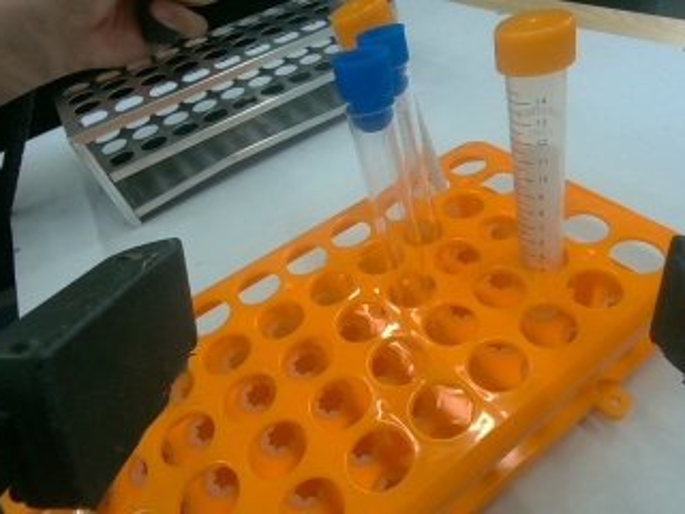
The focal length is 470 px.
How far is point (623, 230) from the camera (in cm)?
17.4
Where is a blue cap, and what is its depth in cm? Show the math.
Pixel: (362, 71)
Opposite edges: (359, 50), (371, 131)
Size in the image = √((371 - 359)² + (131 - 50)²) = 82 px
Physical size ≈ 2.1 cm
Depth = focal length × physical size / size in the image = 470 × 2.1 / 82 = 12.0 cm
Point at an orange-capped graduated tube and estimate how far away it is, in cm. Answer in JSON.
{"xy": [531, 37], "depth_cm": 11.6}
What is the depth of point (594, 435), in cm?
16.9
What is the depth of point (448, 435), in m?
0.136
